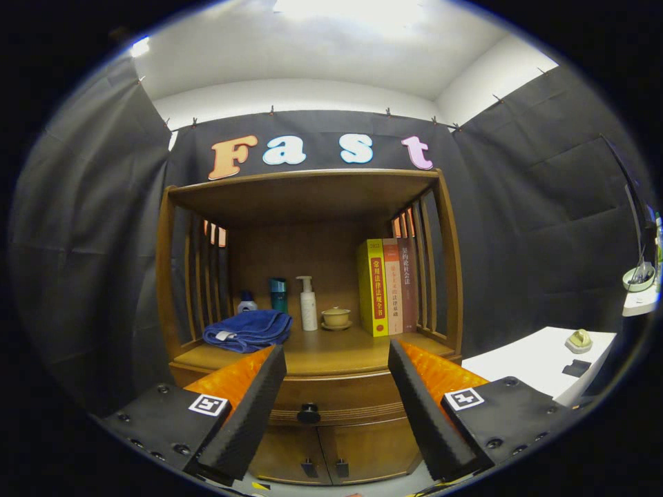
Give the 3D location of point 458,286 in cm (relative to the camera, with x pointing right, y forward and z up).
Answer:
(24.1, 37.7, -8.1)

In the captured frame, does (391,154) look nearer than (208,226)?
No

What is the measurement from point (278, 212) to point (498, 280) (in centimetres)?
143.0

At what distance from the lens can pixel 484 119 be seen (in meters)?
1.29

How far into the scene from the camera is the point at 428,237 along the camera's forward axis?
51.7cm

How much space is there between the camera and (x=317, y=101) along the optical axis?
1682 millimetres

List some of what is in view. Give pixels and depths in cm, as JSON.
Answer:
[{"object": "closed brown wooden drawer", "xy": [329, 401], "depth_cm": 32.3}, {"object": "folded blue towel", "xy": [247, 329], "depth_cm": 47.7}]

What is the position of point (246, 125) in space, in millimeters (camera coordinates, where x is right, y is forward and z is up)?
(-649, 1395, 1076)

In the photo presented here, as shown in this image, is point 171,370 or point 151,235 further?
point 151,235

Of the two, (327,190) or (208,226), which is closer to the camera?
(327,190)

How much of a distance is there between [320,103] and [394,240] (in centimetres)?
185.6

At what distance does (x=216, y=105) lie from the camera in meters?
1.57

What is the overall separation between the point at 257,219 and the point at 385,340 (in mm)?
556

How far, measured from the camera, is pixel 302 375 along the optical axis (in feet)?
1.14

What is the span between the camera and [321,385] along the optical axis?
32.8 centimetres

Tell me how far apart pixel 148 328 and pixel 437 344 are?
4.008 feet

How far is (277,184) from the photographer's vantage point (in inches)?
17.83

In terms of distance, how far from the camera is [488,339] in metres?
1.16
